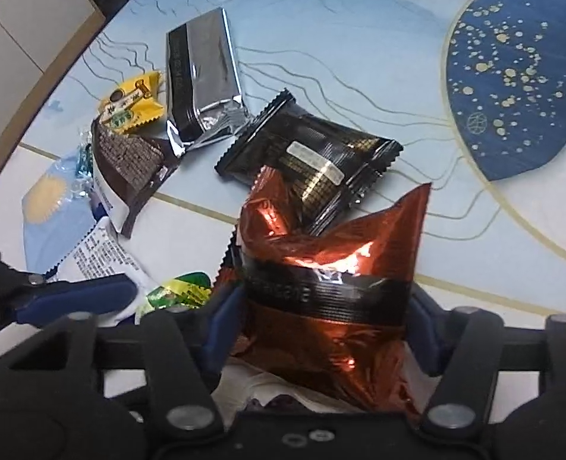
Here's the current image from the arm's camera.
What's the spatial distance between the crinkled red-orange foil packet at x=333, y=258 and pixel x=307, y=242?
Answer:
Approx. 1.1 cm
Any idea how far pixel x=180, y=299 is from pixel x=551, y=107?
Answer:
Approx. 20.5 cm
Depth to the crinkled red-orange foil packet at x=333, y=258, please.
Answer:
Approx. 12.6 cm
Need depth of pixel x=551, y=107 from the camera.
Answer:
Approx. 19.2 cm
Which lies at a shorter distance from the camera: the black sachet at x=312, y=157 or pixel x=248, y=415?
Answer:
Pixel x=248, y=415
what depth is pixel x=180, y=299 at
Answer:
Approx. 19.1 cm
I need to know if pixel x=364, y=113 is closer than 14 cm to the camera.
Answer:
No
